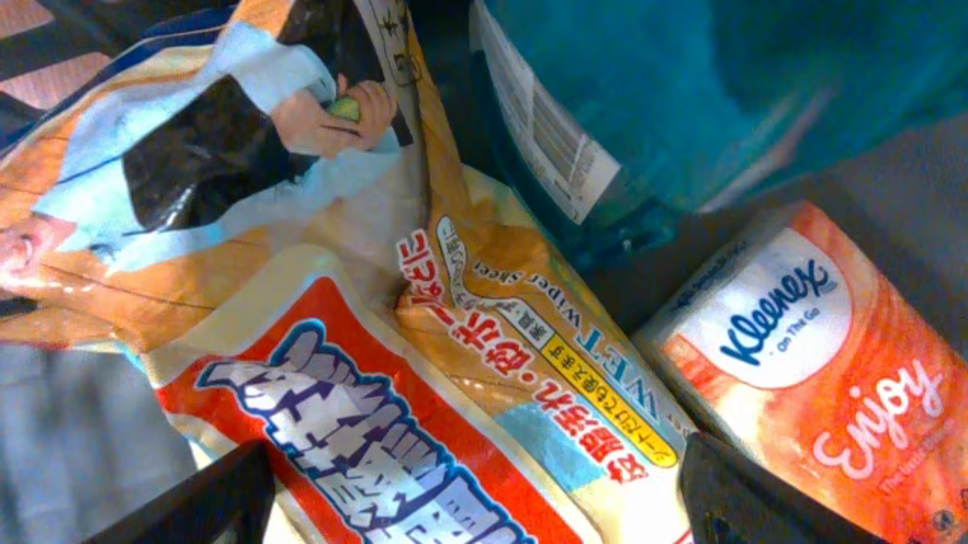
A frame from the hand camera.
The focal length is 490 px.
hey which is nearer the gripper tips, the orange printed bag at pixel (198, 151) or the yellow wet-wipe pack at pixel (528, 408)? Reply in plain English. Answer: Of the yellow wet-wipe pack at pixel (528, 408) and the orange printed bag at pixel (198, 151), the fingertips are closer to the yellow wet-wipe pack.
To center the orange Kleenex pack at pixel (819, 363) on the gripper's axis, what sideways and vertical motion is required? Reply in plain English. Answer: The planar move that aligns the end effector with the orange Kleenex pack at pixel (819, 363) is 2.8 in right and 0.4 in up.
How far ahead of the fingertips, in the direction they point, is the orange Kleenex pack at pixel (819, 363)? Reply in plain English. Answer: To be level with the orange Kleenex pack at pixel (819, 363), the gripper must still advance 0.5 in.
